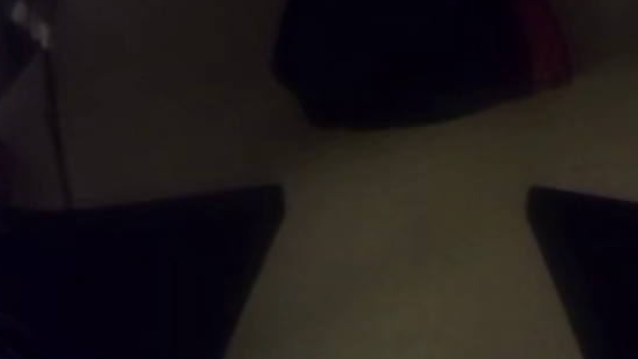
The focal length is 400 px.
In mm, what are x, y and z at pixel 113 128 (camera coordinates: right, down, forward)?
(-181, -34, 312)

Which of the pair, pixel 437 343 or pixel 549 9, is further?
pixel 437 343

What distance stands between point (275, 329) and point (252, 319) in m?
0.018

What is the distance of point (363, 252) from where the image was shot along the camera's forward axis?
0.241 meters

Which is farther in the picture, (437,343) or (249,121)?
(249,121)

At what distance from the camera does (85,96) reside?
328 mm

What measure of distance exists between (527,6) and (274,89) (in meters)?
0.169

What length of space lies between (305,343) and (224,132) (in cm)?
15.3

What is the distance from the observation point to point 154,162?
29.5cm

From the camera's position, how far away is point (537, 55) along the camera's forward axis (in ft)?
0.614

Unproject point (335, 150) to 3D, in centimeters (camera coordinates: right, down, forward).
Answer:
(1.0, -1.8, 24.6)

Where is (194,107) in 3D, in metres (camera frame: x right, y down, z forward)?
(-0.094, -0.048, 0.281)

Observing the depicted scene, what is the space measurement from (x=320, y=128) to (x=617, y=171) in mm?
188

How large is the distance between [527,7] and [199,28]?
235mm

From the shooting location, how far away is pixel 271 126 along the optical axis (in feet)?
0.853

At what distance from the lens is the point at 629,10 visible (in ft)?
0.586

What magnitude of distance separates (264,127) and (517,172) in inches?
6.37

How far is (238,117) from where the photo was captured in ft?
0.881

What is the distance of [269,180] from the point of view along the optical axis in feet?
0.856

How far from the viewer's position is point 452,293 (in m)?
0.224

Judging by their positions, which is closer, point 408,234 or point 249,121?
point 408,234
